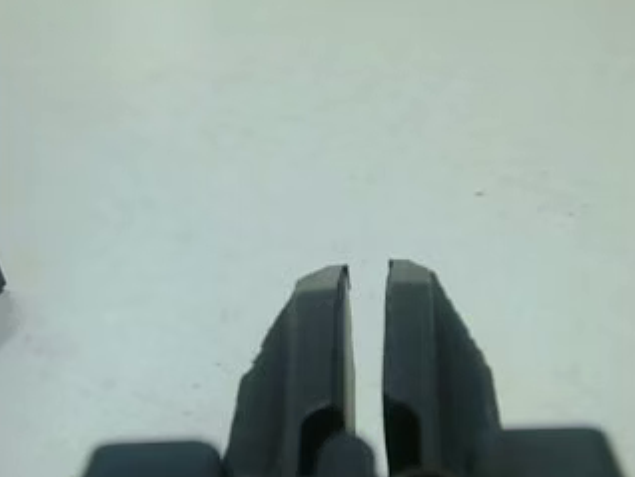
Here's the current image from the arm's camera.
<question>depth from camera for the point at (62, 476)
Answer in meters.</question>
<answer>about 0.136 m</answer>
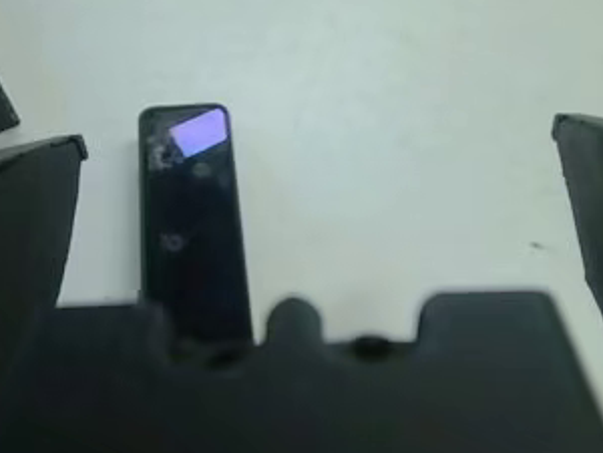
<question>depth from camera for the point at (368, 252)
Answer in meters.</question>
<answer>about 0.185 m</answer>
